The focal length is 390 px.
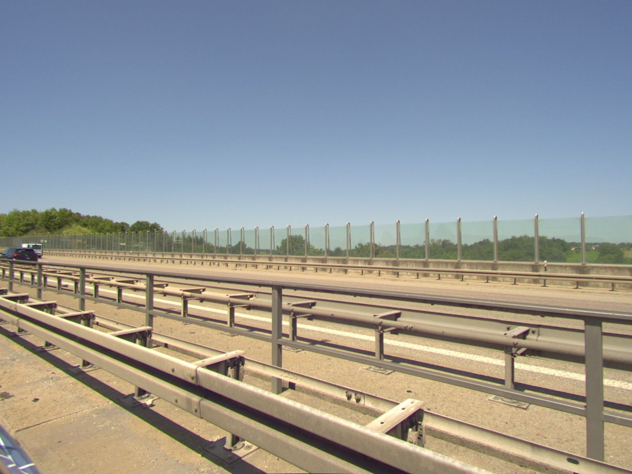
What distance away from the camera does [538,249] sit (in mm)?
20535

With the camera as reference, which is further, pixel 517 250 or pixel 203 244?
pixel 203 244

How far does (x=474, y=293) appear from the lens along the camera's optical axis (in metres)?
16.3

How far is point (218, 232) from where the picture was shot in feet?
127

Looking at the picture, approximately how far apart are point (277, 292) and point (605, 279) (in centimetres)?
1459

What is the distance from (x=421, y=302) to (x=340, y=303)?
110 inches

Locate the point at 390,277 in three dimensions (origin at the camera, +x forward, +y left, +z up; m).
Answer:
(25.64, -4.77, -2.52)

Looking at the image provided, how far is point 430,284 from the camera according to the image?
21.3 meters

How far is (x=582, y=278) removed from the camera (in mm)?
18358

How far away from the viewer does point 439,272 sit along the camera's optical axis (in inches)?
889

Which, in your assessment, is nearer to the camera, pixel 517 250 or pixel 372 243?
pixel 517 250

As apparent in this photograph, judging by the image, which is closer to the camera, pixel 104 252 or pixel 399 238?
pixel 399 238

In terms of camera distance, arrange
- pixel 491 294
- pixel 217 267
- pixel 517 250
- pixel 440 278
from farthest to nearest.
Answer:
pixel 217 267 → pixel 440 278 → pixel 517 250 → pixel 491 294

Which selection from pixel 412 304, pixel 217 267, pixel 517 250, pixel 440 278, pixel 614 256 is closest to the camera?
pixel 412 304

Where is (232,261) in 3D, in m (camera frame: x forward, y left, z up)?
(36.65, 7.85, -2.19)

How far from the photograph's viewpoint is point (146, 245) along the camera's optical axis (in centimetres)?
4747

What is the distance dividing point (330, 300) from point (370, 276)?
13967 mm

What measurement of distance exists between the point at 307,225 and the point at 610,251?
19.0 meters

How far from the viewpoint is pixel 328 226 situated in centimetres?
2972

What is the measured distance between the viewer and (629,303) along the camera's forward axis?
13.7 meters

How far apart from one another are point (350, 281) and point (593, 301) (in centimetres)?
1164

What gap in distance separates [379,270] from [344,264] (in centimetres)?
382

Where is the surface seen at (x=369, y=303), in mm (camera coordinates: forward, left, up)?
(11635, -1577, -1897)
